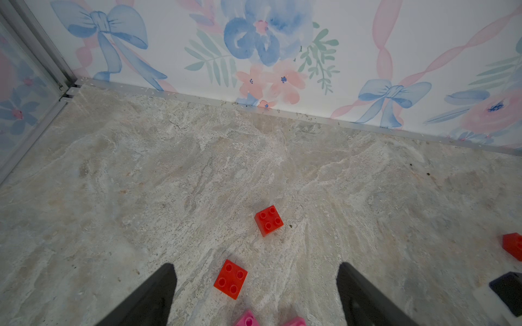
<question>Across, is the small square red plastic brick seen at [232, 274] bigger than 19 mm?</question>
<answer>yep</answer>
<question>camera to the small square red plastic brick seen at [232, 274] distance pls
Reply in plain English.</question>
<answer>The depth at the small square red plastic brick seen at [232, 274] is 227 mm.</answer>
